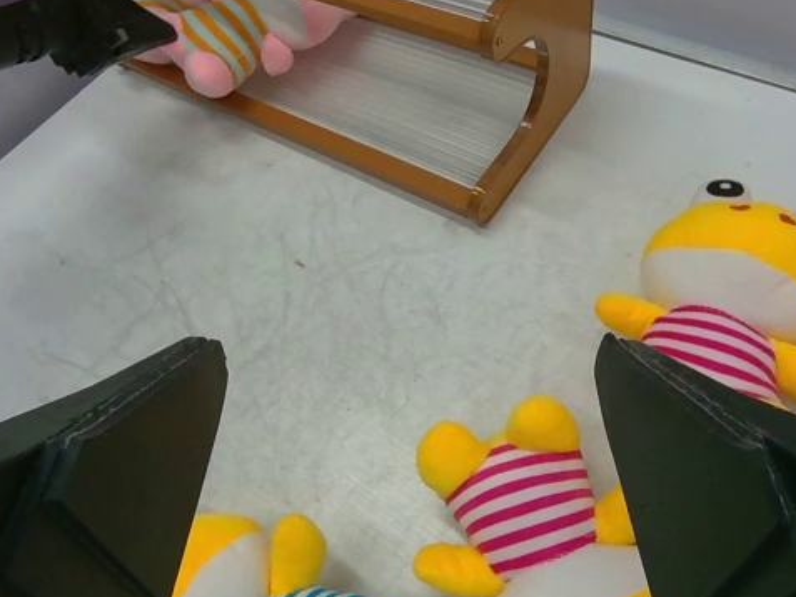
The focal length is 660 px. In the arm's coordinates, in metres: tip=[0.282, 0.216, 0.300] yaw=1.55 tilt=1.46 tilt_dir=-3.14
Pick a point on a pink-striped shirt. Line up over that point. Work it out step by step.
Pink-striped shirt: at (526, 507)
Spot straight below the gripper: (496, 542)
Gap right in the image ≈ 0.018 m
Gap up in the image ≈ 0.015 m
Image right, in the arm's axes = (cos(yaw), sin(yaw)) = (cos(1.55), sin(1.55)) = (0.021, 1.000)
Image up, in the arm's axes = (-sin(yaw), cos(yaw)) = (-1.000, 0.021)
Move = gap right × image right + gap up × image up = 0.018 × (0.021, 1.000) + 0.015 × (-1.000, 0.021) = (-0.015, 0.018) m
Target = tip + move = (0.282, 0.216) + (-0.015, 0.018) = (0.267, 0.234) m
Length of the move = √((-0.015)² + 0.018²) = 0.023 m
Lined up before the move (within 0.02 m)? 0.023 ≥ 0.02, so no
